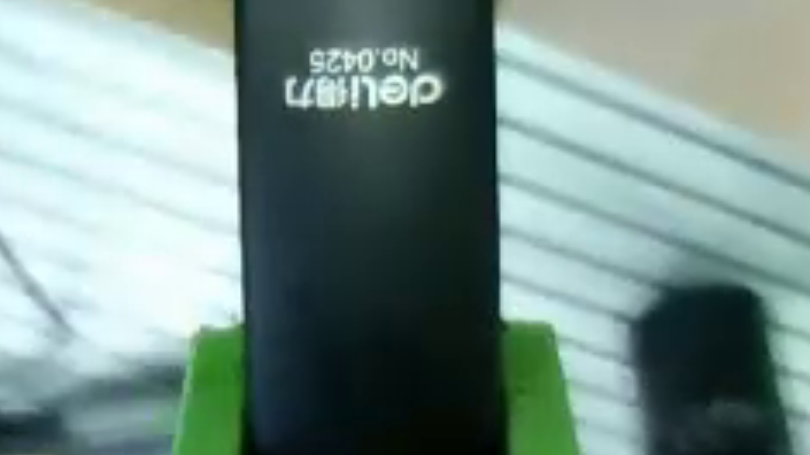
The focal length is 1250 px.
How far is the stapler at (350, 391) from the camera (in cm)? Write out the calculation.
Physical size: about 2.8 cm
Endpoints: (246, 391), (501, 391)
Size in pixels = 501 - 246 = 255 px
Distance from the camera = focal length * physical size / size in pixels = 1250 * 2.8 / 255 = 13.7 cm
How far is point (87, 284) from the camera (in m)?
0.622
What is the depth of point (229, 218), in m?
0.588
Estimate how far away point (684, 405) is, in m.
0.574
